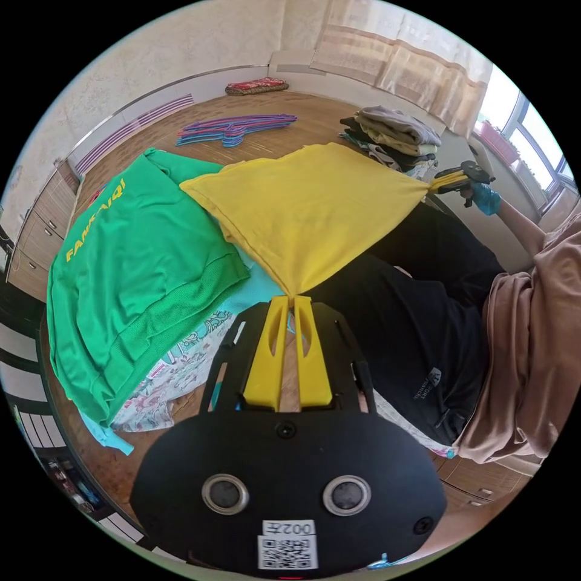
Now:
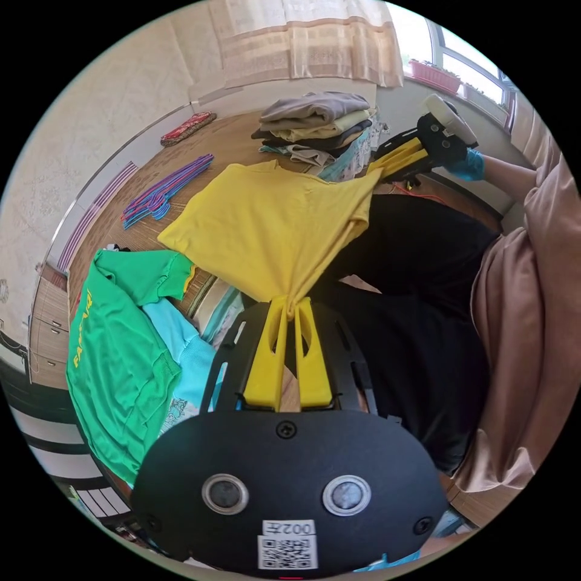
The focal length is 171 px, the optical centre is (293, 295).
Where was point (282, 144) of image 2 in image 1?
[364, 140]
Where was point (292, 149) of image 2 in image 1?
[374, 148]
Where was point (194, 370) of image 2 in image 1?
[265, 281]
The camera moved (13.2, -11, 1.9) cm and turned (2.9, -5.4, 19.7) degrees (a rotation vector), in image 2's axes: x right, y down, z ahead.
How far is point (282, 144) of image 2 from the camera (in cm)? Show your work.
In image 1: (364, 140)
Lens distortion: too large to triangulate
Depth by eye ≈ 41.9 cm
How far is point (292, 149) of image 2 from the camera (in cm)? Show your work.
In image 1: (374, 148)
Lens distortion: too large to triangulate
Depth by eye ≈ 39.2 cm
